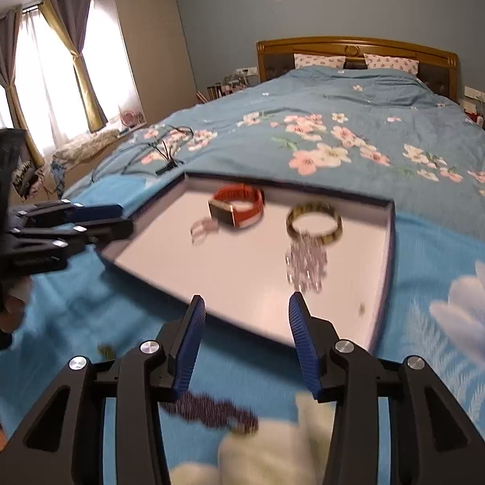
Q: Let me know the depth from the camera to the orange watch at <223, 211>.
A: Looks like 0.284 meters.
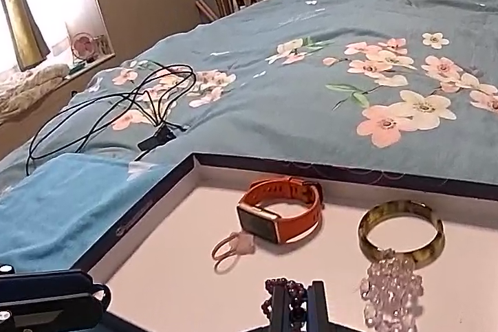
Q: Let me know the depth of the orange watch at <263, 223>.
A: Looks like 0.315 meters.
